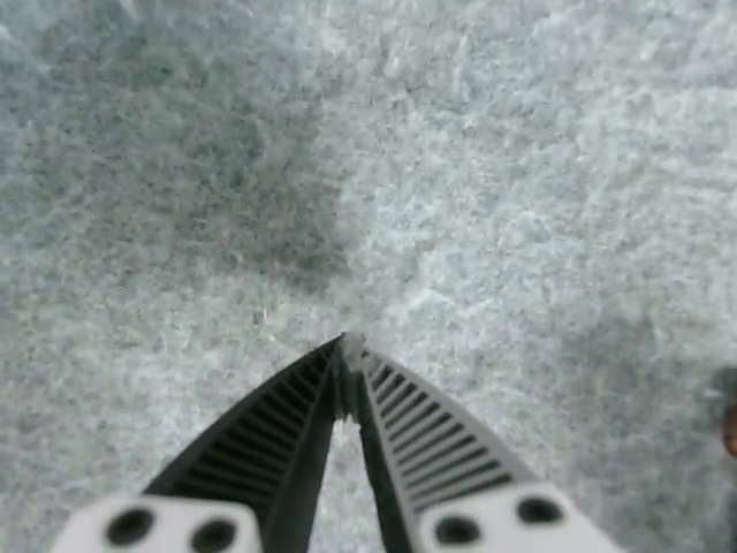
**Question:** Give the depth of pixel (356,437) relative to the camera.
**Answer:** Pixel (356,437) appears at a camera distance of 0.15 m.

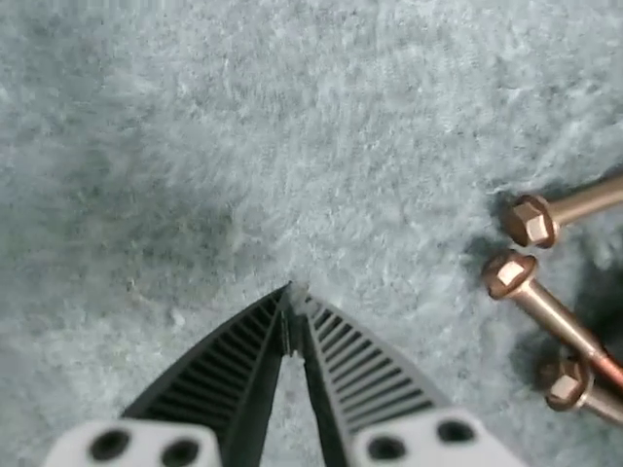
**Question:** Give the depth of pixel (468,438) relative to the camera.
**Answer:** Pixel (468,438) appears at a camera distance of 0.07 m.

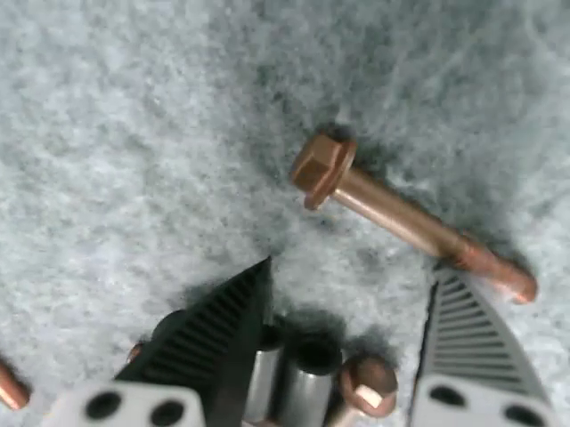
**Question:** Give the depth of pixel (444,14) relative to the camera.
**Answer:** Pixel (444,14) appears at a camera distance of 0.09 m.

